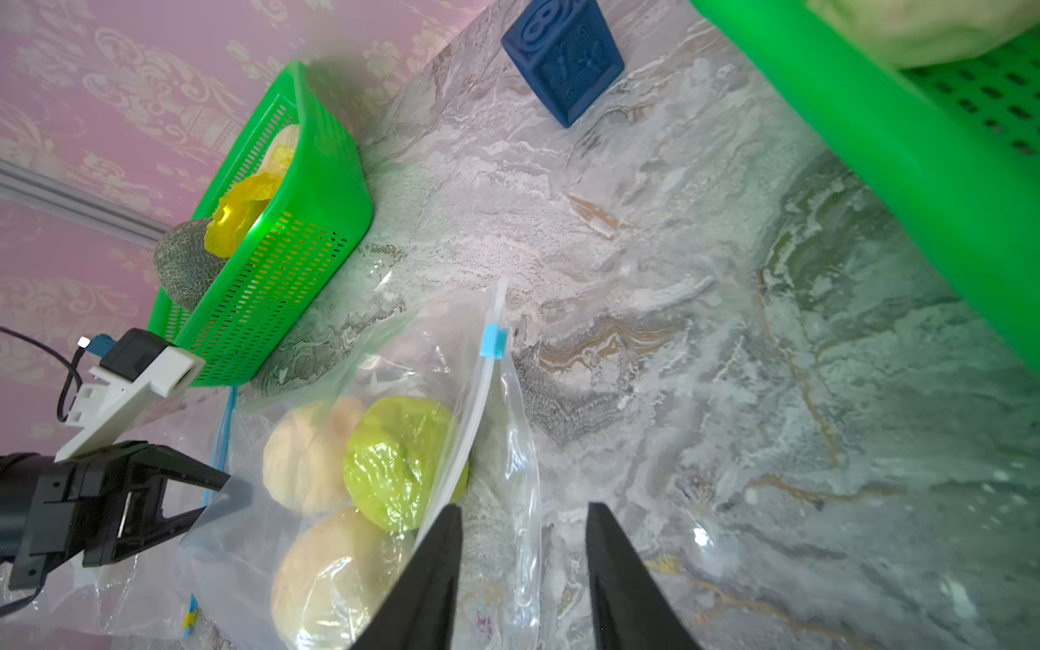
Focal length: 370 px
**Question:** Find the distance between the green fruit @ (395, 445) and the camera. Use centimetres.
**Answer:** 20.0

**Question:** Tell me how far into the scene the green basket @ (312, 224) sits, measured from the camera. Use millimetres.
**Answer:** 358

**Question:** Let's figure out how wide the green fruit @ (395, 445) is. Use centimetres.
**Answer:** 5.3

